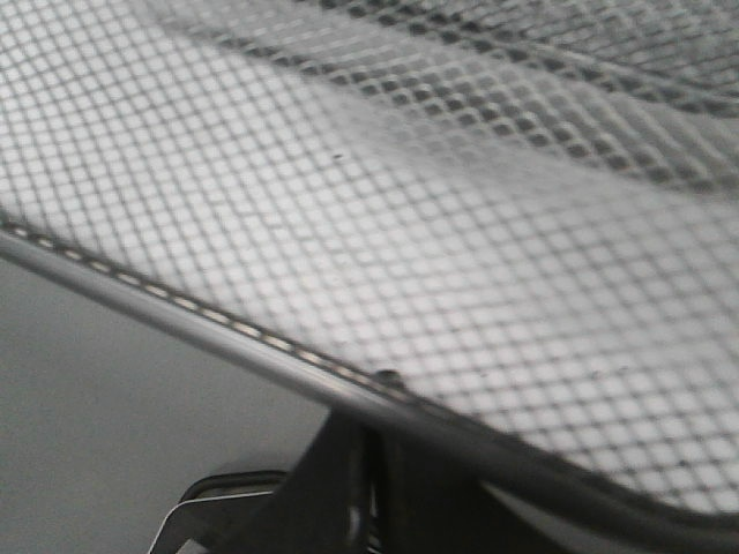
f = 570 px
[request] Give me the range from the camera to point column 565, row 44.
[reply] The z-distance from the camera to point column 565, row 44 is 18.2 centimetres.
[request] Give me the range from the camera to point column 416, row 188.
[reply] The z-distance from the camera to point column 416, row 188 is 17.6 centimetres.
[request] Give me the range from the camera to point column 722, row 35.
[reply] The z-distance from the camera to point column 722, row 35 is 16.9 centimetres.
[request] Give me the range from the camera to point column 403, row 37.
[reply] The z-distance from the camera to point column 403, row 37 is 19.1 centimetres.
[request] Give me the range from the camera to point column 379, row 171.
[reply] The z-distance from the camera to point column 379, row 171 is 17.9 centimetres.
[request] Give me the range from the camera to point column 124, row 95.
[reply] The z-distance from the camera to point column 124, row 95 is 19.4 centimetres.
